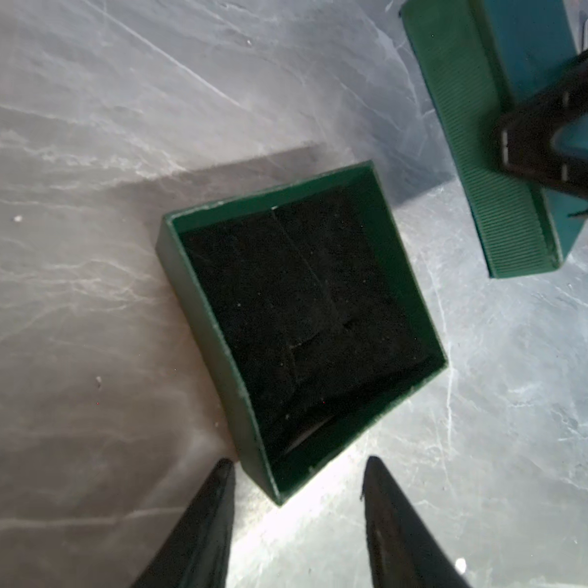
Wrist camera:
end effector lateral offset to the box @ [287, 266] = 0.6 centimetres to the left
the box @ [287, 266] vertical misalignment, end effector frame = 3.8 centimetres up
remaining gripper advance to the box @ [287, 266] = 5.5 centimetres
